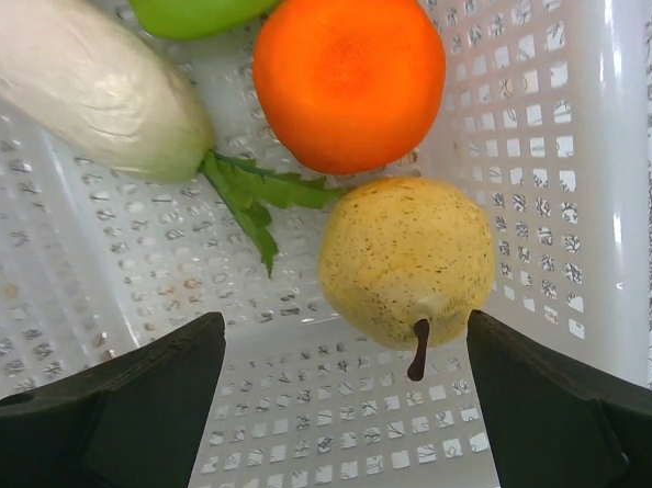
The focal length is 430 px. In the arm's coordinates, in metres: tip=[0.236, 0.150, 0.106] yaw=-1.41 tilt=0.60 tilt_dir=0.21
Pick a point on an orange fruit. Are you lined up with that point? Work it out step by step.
Orange fruit: pixel (350, 71)
Where the gripper would land if it went straight down: (346, 311)
Error right in the image ≈ 0.000 m
Error up in the image ≈ 0.084 m
Image right, in the arm's axes = (cos(yaw), sin(yaw)) = (cos(-1.41), sin(-1.41)) = (0.160, -0.987)
Image up, in the arm's axes = (-sin(yaw), cos(yaw)) = (0.987, 0.160)
Move = error right · image right + error up · image up = 0.000 · (0.160, -0.987) + 0.084 · (0.987, 0.160) = (0.083, 0.013) m
Goal = tip + move = (0.236, 0.150) + (0.083, 0.013) = (0.319, 0.163) m
Length of the move = √(0.083² + 0.013²) = 0.084 m
Lined up (within 0.02 m)? 0.084 ≥ 0.02, so no
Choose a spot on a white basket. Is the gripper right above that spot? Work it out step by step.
White basket: pixel (321, 433)
Where the gripper would land if it went straight down: (346, 311)
Error right in the image ≈ -0.012 m
Error up in the image ≈ -0.062 m
Image right, in the arm's axes = (cos(yaw), sin(yaw)) = (cos(-1.41), sin(-1.41)) = (0.160, -0.987)
Image up, in the arm's axes = (-sin(yaw), cos(yaw)) = (0.987, 0.160)
Move = error right · image right + error up · image up = -0.012 · (0.160, -0.987) + (-0.062) · (0.987, 0.160) = (-0.063, 0.002) m
Goal = tip + move = (0.236, 0.150) + (-0.063, 0.002) = (0.173, 0.152) m
Length of the move = √((-0.063)² + 0.002²) = 0.063 m
Lined up (within 0.02 m)? 0.063 ≥ 0.02, so no
